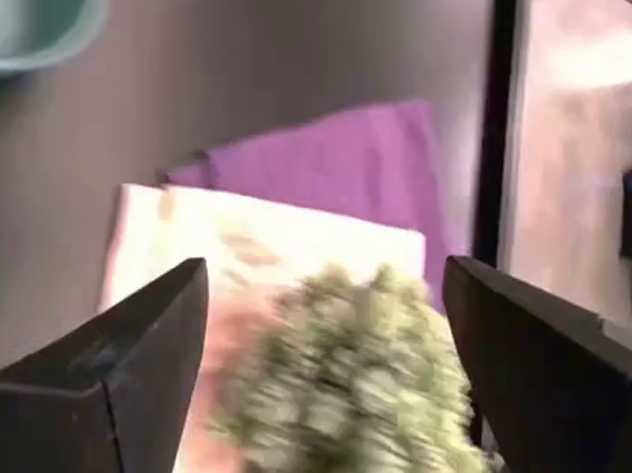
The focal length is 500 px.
Operator: Is the green plant seen at x=353, y=369 on the left or right of the gripper as seen in the photo? Reply in plain English.
Robot: Going by the photo, right.
Operator: If we only count the gripper's forward direction, how far is the green plant seen at x=353, y=369 from the fingertips? Reply in plain English.
Robot: Approx. 9.4 cm.
Operator: in gripper-cam coordinates, is the green plant seen at x=353, y=369 an up move or a down move? Reply in plain English.
Robot: Down from the camera's view.
